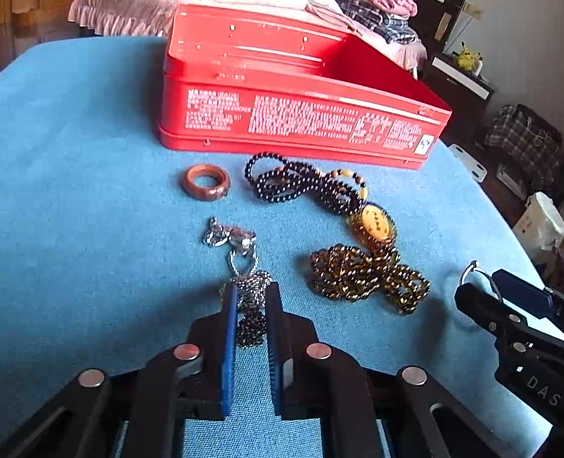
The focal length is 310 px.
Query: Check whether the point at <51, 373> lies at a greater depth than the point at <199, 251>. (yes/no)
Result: No
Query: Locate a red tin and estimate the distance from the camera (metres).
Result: <291, 105>, 0.199 m
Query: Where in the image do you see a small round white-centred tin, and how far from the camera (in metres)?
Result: I don't see the small round white-centred tin anywhere in the frame.
